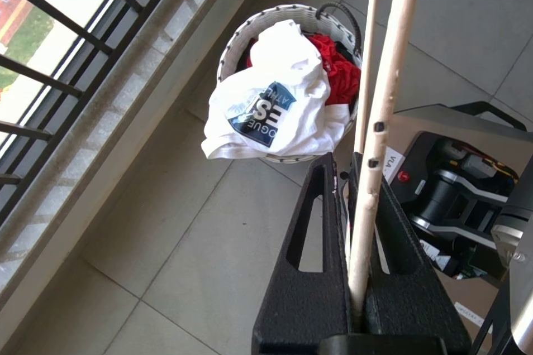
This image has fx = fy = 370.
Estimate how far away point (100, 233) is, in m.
1.16
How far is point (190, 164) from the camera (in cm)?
117.5
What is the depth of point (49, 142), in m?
0.85
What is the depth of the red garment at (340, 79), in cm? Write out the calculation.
Real size ≈ 16.8 cm
Opposite edges: (329, 37), (347, 103)
Size in the image = √((347 − 329)² + (103 − 37)²) = 68 px
Depth = focal length × real size ÷ size in the image = 370 × 16.8 ÷ 68 = 91.4 cm
